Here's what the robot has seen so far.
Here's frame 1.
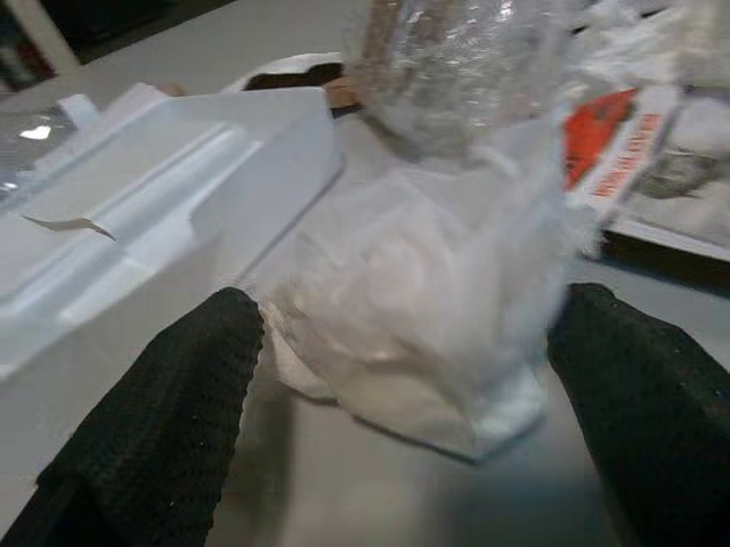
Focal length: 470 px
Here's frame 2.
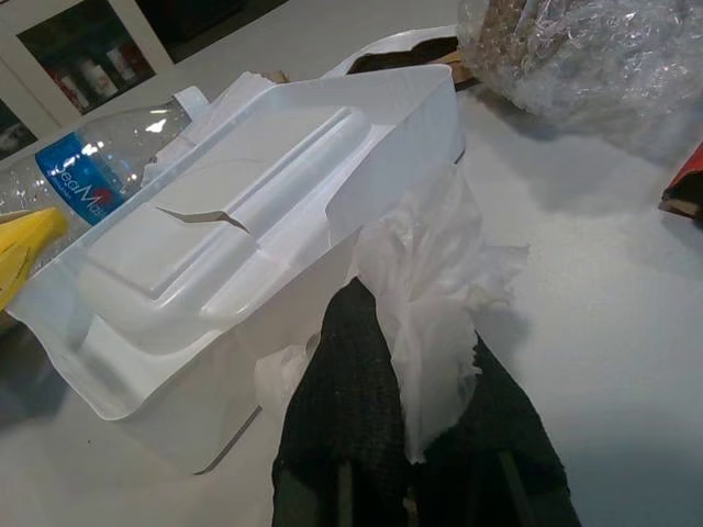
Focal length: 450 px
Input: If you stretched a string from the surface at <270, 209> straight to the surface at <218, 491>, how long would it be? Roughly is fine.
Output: Approx. 8 cm
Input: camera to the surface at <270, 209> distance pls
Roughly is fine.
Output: Approx. 13 cm
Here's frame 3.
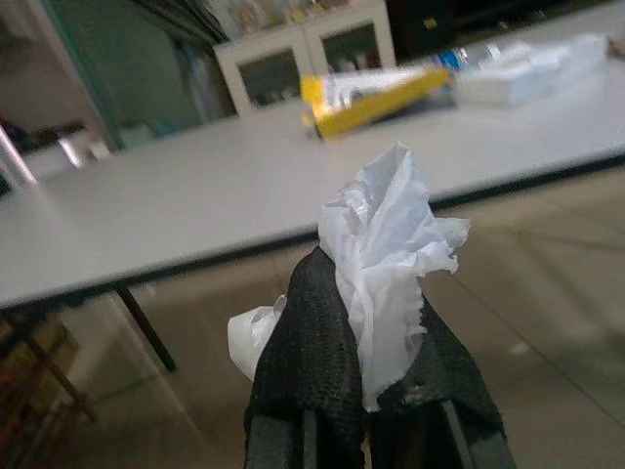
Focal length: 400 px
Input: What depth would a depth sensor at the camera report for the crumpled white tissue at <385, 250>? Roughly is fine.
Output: Approx. 8 cm
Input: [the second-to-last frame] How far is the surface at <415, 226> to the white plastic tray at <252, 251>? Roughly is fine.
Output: Approx. 6 cm
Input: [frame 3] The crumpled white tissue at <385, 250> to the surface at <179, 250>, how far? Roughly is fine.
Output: Approx. 31 cm
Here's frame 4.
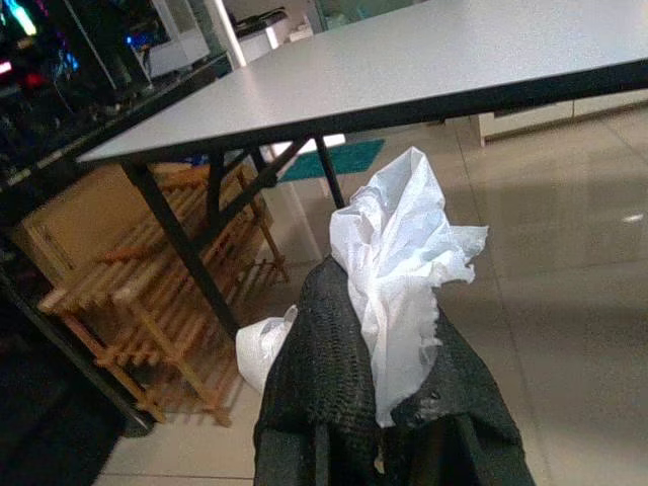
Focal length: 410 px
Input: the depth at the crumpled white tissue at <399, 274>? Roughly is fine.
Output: Approx. 7 cm
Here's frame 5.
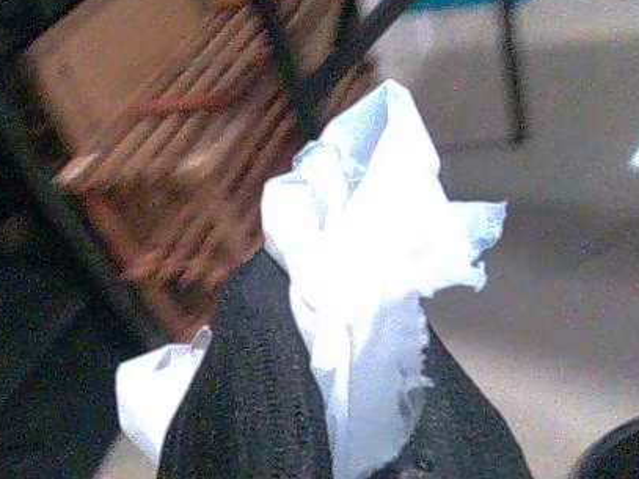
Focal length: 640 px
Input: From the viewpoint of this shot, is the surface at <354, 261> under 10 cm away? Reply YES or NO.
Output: YES
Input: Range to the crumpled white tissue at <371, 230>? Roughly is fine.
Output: Approx. 8 cm
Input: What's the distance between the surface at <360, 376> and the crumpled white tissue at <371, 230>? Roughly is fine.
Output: Approx. 2 cm
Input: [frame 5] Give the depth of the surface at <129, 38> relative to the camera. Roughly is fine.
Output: Approx. 99 cm
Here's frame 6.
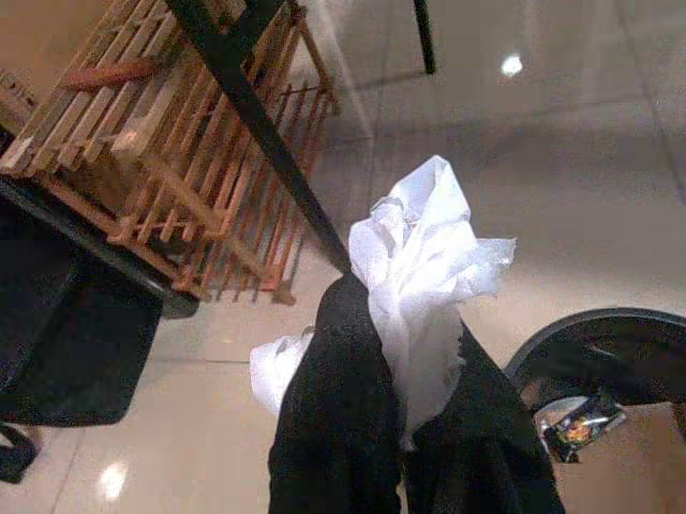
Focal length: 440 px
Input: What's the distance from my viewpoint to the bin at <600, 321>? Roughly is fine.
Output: Approx. 43 cm
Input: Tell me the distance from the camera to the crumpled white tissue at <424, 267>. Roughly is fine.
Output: Approx. 7 cm
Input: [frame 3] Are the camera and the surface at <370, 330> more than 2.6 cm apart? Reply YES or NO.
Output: YES
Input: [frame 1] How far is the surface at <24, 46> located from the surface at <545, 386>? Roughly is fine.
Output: Approx. 147 cm
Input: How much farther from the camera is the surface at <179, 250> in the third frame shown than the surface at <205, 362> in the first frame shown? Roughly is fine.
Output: 28 cm
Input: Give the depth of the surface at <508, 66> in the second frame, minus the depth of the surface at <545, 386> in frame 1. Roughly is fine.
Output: 6 cm
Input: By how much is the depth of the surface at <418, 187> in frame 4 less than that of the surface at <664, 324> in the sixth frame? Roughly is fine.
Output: 32 cm
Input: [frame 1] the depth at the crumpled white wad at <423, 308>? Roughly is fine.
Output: Approx. 7 cm
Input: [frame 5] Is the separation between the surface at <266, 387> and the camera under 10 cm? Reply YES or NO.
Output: YES
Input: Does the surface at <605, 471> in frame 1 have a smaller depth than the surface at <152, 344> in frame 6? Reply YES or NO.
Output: YES
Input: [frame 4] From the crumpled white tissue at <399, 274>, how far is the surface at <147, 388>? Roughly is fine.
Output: Approx. 111 cm
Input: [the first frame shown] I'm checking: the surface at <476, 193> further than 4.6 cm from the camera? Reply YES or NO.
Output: YES
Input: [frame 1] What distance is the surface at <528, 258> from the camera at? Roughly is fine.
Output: Approx. 8 cm
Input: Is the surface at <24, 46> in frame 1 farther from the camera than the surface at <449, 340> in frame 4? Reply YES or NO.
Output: YES
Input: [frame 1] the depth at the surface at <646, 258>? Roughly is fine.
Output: Approx. 11 cm
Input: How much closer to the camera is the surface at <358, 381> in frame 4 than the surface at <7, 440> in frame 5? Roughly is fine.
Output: 80 cm
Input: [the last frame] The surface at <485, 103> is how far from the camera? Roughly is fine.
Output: Approx. 94 cm
